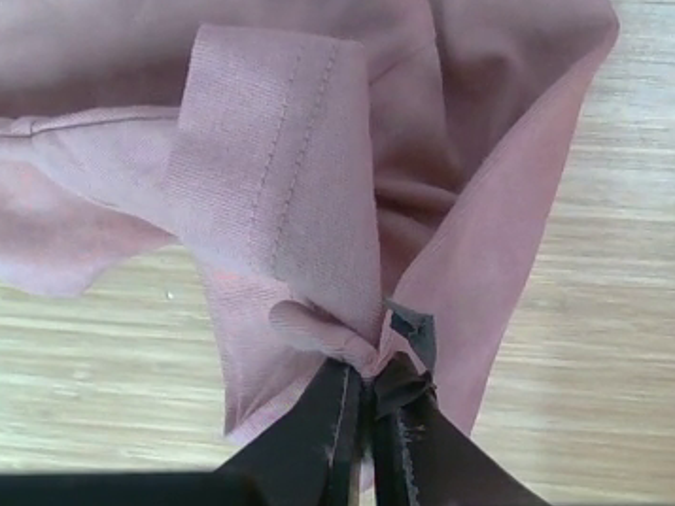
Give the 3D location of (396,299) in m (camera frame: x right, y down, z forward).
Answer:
(0.013, 0.010, 0.161)

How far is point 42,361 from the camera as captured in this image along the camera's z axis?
0.280 m

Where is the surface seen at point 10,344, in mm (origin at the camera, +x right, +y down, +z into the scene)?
(-120, 34, 277)

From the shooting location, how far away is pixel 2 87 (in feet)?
0.709

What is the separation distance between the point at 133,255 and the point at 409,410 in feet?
0.481

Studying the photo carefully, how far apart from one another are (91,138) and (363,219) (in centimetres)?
9.0

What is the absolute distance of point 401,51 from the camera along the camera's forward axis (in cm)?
18.7

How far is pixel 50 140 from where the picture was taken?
0.673ft

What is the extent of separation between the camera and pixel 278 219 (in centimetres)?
14.9

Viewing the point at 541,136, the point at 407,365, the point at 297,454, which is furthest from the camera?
the point at 541,136

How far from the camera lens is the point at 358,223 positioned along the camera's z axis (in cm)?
15.0

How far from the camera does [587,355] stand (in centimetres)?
23.9

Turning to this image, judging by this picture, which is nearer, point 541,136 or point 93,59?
point 541,136

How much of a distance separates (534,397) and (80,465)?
0.186 meters

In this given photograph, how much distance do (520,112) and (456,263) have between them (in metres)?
0.049

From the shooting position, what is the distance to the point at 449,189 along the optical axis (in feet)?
0.645

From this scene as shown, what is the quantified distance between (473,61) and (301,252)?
0.075 m

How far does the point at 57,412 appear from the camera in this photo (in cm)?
29.2

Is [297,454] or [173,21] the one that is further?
[173,21]

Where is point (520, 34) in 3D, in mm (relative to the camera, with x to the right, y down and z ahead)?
(46, -55, 185)

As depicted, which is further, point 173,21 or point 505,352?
point 505,352

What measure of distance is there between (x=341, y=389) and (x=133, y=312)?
0.520 feet

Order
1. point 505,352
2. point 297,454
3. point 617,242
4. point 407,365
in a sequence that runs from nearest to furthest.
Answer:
point 297,454, point 407,365, point 617,242, point 505,352
